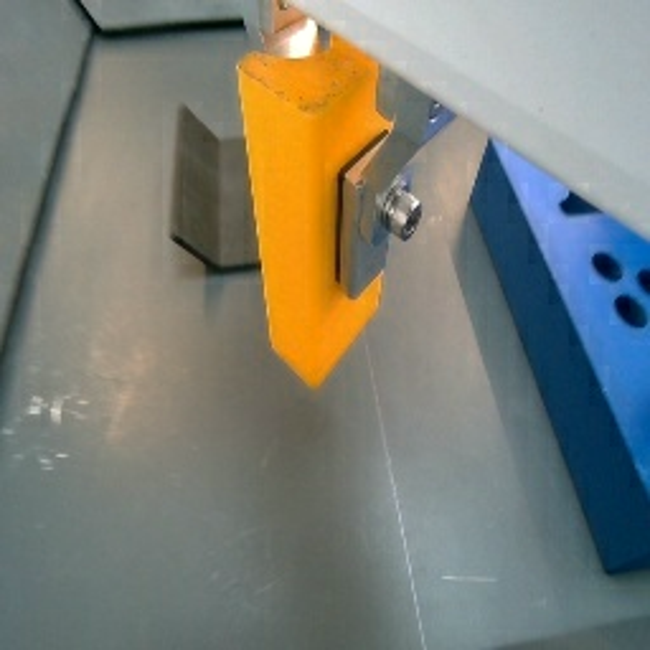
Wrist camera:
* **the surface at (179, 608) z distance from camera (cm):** 21
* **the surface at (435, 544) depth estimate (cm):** 22
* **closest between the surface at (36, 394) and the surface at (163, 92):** surface at (36, 394)
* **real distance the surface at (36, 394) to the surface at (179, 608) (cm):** 15
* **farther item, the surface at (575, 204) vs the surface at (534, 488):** surface at (575, 204)
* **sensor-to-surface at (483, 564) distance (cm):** 22
